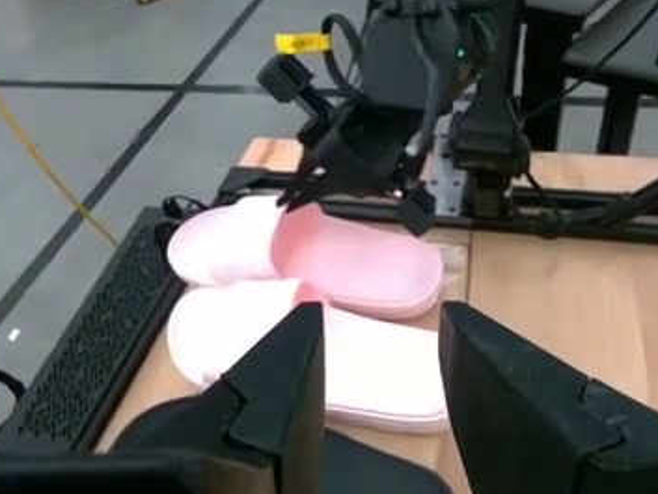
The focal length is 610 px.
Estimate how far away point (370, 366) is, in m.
0.454
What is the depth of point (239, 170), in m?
0.904
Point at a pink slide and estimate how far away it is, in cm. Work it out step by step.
Pixel: (246, 241)
Edge pixels: (177, 230), (443, 278)
Span in the image = √((443 - 177)² + (278 - 230)²) = 270 px
Physical span ≈ 25.5 cm
Depth = focal length × physical span / span in the image = 610 × 25.5 / 270 = 57.6 cm
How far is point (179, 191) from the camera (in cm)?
225.9
